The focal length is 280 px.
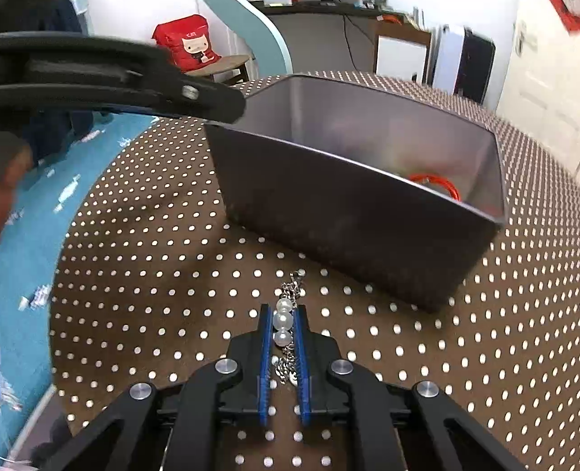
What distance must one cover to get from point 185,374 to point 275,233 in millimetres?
92

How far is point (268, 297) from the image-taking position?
5.57 inches

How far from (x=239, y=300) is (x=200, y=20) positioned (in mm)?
2108

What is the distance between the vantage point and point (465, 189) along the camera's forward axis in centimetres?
15.9

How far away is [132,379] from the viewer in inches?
4.33

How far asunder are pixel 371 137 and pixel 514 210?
14.5cm

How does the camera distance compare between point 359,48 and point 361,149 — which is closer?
point 361,149

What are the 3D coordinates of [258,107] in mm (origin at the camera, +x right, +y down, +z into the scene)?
(-20, -81, 162)

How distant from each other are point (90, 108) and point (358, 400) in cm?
11.8

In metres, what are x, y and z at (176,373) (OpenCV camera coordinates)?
(-0.054, 0.066, 0.114)

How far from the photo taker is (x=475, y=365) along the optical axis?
108 millimetres

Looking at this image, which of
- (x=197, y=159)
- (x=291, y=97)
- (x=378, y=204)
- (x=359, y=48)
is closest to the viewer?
(x=378, y=204)

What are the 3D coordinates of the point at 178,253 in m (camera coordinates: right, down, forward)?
(-0.069, 0.011, 0.163)

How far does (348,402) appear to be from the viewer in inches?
2.61

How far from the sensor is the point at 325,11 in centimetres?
129.4

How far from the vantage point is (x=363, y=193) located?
0.350 feet

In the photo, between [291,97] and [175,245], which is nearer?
[175,245]

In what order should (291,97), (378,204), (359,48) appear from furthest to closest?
(359,48) → (291,97) → (378,204)

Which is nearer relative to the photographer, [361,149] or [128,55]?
[128,55]

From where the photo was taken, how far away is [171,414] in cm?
5.8

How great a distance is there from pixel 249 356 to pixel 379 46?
1619 millimetres

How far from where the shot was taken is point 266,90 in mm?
162

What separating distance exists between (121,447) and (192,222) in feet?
0.507
